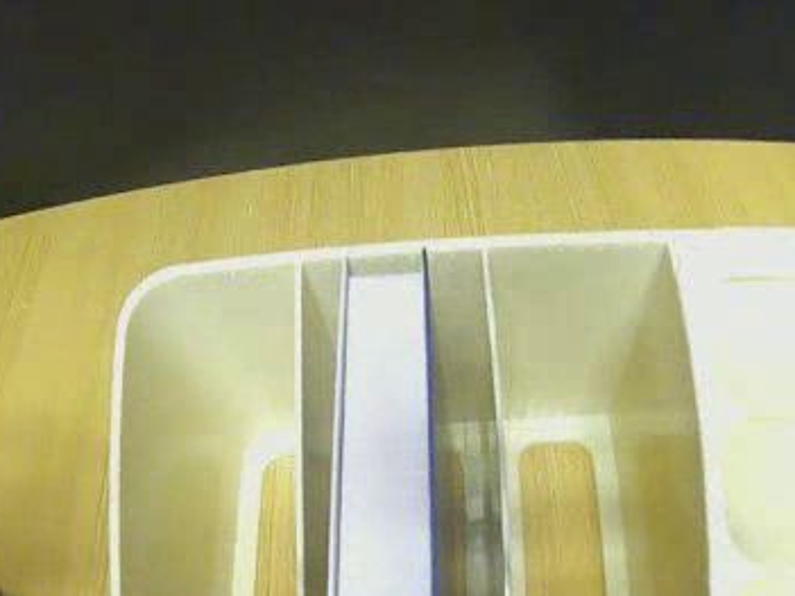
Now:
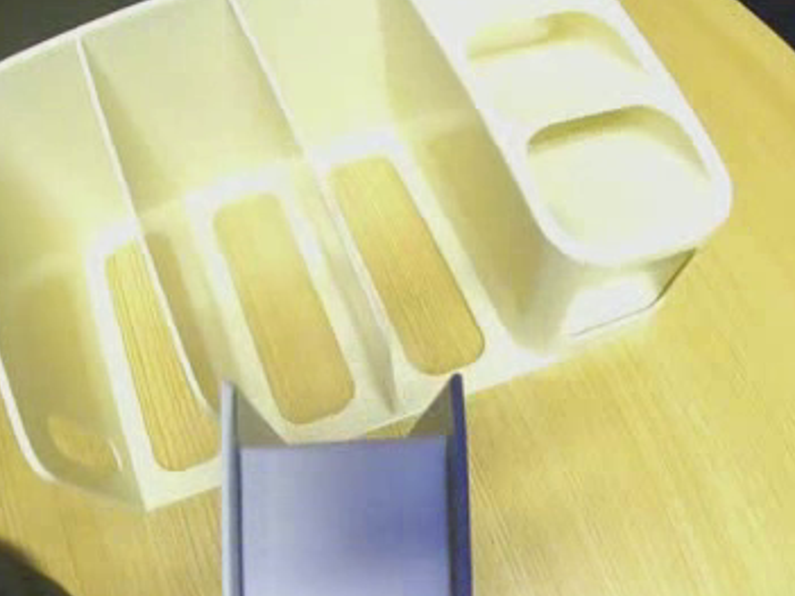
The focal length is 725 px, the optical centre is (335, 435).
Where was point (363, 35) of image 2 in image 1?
[613, 324]
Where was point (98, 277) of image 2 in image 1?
[250, 480]
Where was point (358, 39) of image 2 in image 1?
[606, 327]
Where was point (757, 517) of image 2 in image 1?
out of view
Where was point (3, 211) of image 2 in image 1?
[170, 409]
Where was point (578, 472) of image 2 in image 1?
out of view
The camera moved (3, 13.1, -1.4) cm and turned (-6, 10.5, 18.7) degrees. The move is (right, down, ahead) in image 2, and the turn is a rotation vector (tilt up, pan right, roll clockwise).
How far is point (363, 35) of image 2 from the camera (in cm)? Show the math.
Same point in image 1: (613, 324)
Lens distortion: too large to triangulate
Estimated depth ≈ 35.9 cm
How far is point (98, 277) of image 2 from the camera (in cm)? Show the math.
Same point in image 1: (250, 480)
Lens distortion: too large to triangulate
Estimated depth ≈ 46.2 cm
